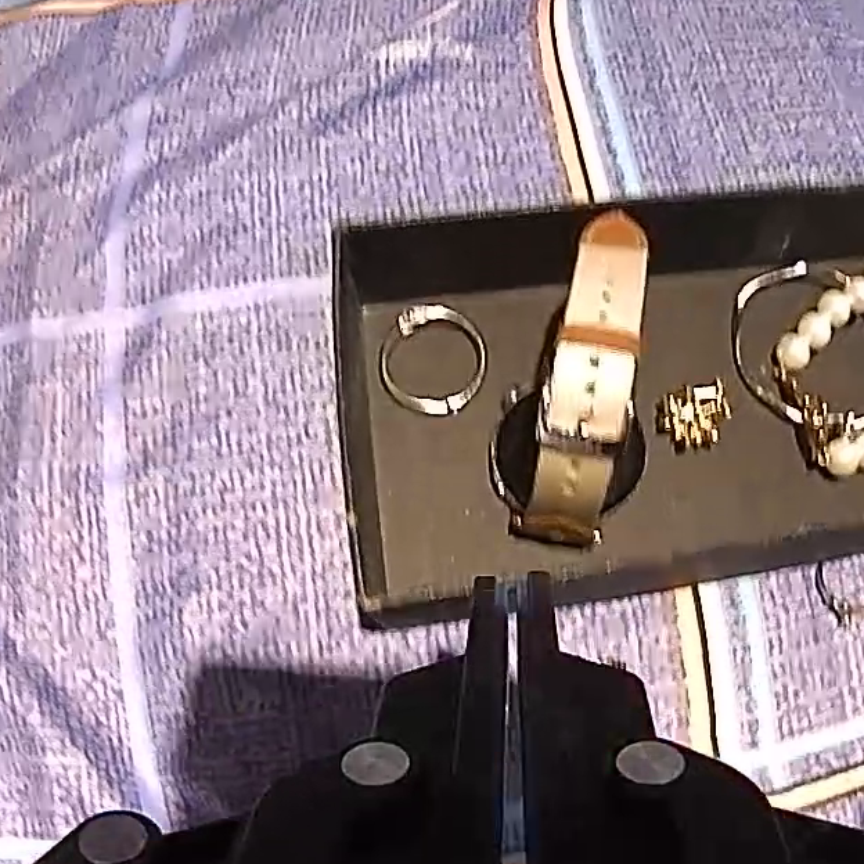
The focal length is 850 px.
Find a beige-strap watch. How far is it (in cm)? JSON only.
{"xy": [597, 348], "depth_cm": 17.6}
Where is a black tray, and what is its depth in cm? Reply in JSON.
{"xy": [735, 510], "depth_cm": 22.3}
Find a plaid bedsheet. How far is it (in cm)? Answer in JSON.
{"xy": [4, 560], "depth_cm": 20.0}
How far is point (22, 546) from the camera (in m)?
0.201
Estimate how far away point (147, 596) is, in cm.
20.2
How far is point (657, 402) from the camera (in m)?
0.235
